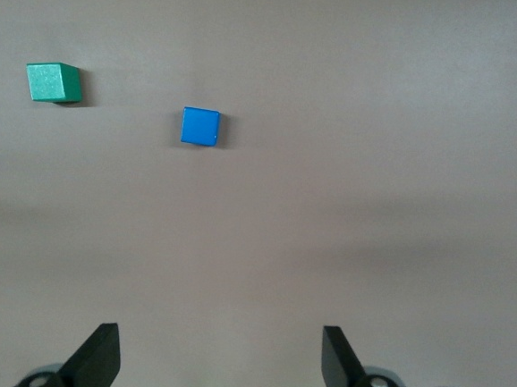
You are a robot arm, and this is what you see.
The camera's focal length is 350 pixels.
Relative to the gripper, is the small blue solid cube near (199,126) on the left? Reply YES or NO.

YES

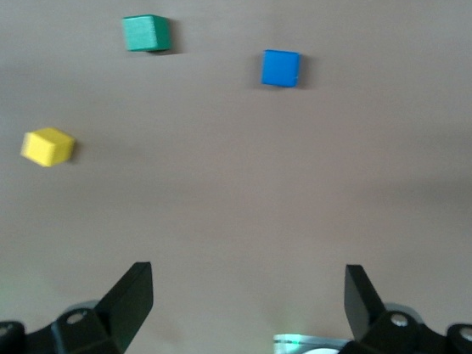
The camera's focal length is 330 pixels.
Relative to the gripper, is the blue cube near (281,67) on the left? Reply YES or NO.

NO

